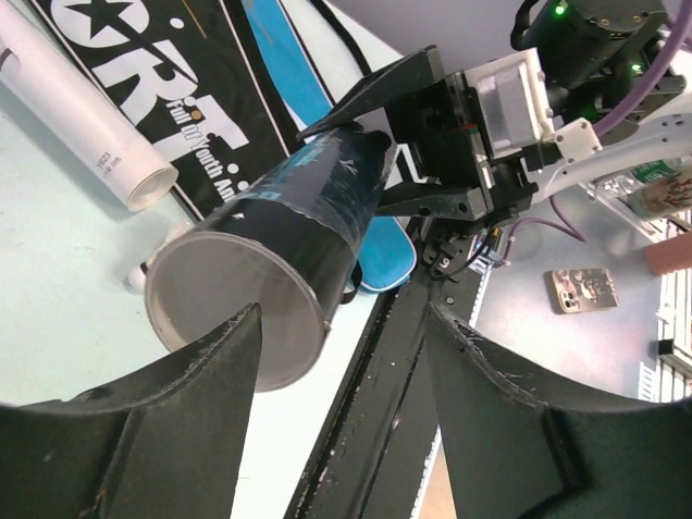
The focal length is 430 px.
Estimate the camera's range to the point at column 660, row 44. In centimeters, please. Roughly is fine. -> Maybe 33 cm.
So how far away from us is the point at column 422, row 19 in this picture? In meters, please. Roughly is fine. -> Approximately 0.73 m.
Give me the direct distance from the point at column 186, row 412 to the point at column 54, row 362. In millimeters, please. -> I get 411 mm.
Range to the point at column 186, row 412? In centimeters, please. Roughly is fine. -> Maybe 8 cm.
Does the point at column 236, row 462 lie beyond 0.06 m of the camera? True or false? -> True
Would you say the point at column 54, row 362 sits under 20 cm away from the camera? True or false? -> False
